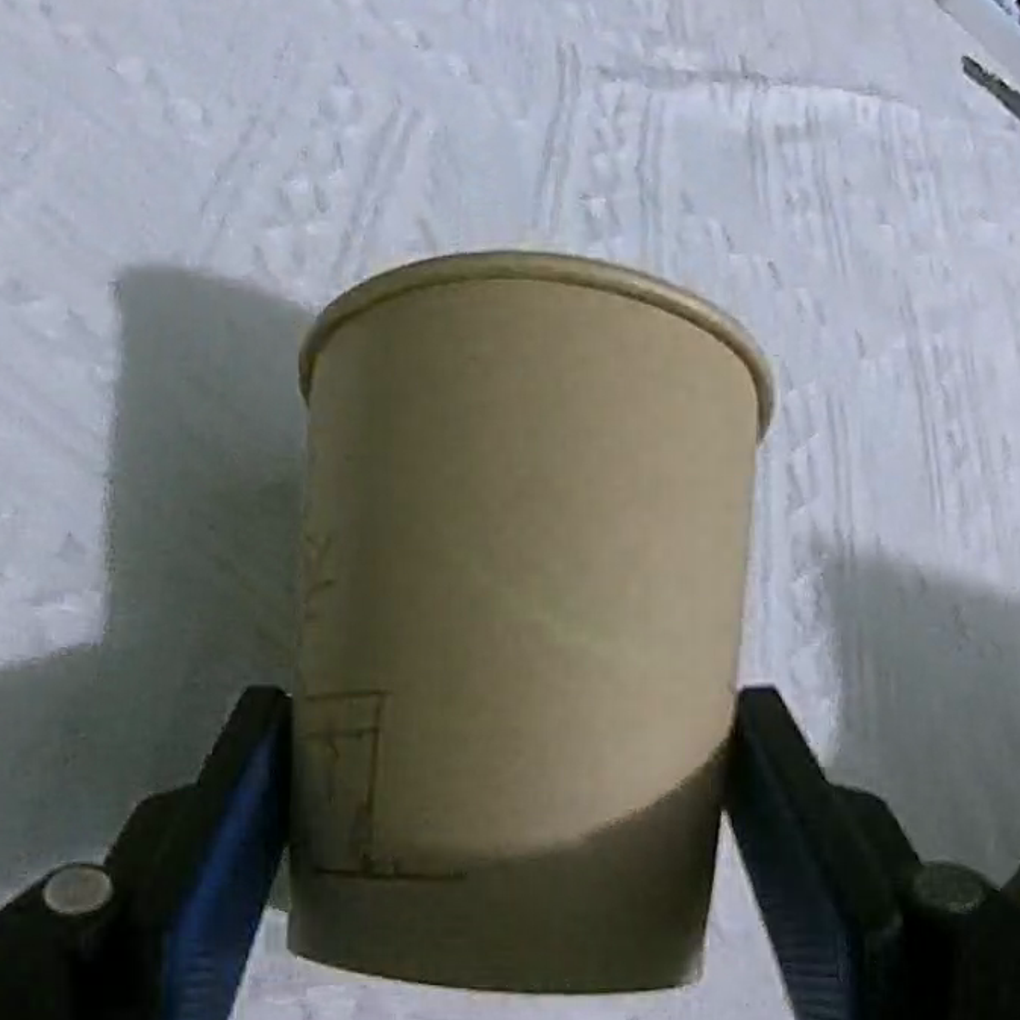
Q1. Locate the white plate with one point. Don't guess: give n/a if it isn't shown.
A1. n/a

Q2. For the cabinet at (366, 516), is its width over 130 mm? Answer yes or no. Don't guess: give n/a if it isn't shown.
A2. n/a

